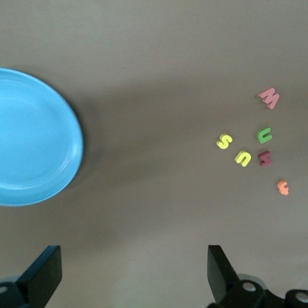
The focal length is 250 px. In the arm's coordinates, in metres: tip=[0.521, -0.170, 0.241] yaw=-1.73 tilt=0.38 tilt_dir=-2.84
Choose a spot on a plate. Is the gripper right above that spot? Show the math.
Plate: pixel (8, 135)
Going straight down, the gripper lands at: (115, 133)
Offset right in the picture ≈ -0.150 m
Offset up in the picture ≈ 0.012 m
Picture right, in the arm's axes = (cos(yaw), sin(yaw)) = (cos(-1.73), sin(-1.73)) = (-0.159, -0.987)
Picture up, in the arm's axes = (-sin(yaw), cos(yaw)) = (0.987, -0.159)
Move = offset right × picture right + offset up × picture up = -0.150 × (-0.159, -0.987) + 0.012 × (0.987, -0.159) = (0.036, 0.146) m
New position = tip + move = (0.521, -0.170) + (0.036, 0.146) = (0.557, -0.024) m
Length of the move = √(0.036² + 0.146²) = 0.150 m
Lined up (within 0.02 m)? 0.150 ≥ 0.02, so no
